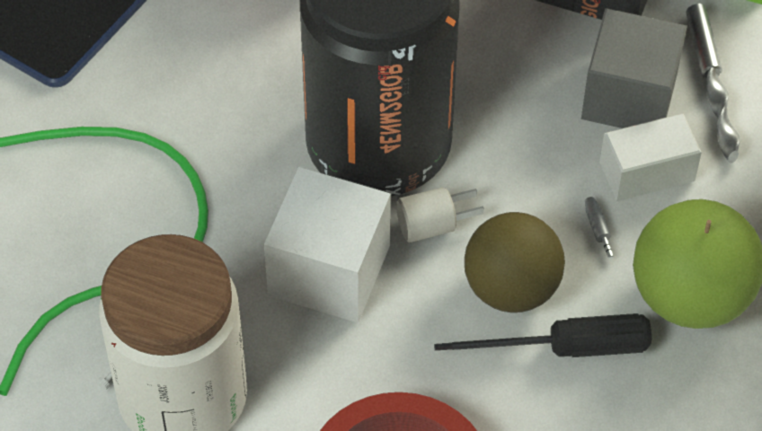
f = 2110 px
Would the cube at column 632, row 70 make it through a 4 cm-wide passage?
Nope

I'd like to know the width of the ball. (Unit: cm) Roughly is fine.
6 cm

